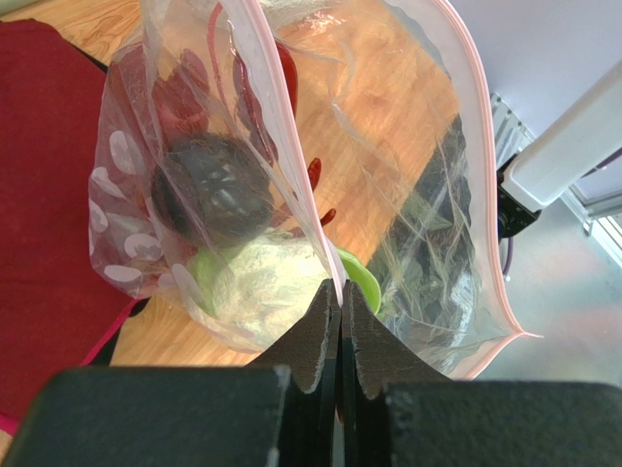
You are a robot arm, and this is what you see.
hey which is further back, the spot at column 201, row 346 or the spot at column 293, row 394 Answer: The spot at column 201, row 346
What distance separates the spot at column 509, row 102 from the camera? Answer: 0.718 m
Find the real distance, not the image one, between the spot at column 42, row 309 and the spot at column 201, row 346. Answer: 0.134 m
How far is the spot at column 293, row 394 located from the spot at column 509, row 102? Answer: 0.803 m
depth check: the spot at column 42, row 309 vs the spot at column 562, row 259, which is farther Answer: The spot at column 562, row 259
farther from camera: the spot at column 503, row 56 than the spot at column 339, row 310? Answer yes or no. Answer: Yes
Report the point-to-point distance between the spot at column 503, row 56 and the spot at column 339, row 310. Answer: 0.696 m
